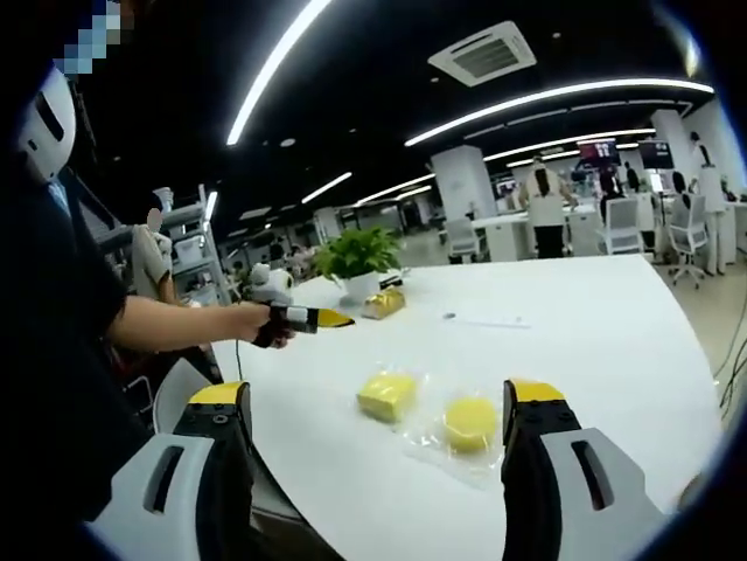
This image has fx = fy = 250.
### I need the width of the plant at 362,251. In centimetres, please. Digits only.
18.3

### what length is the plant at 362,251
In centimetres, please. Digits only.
34.9

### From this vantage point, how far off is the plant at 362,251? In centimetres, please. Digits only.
95.1

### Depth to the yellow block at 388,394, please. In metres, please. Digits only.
0.365

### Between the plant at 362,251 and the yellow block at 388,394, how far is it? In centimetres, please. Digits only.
65.6

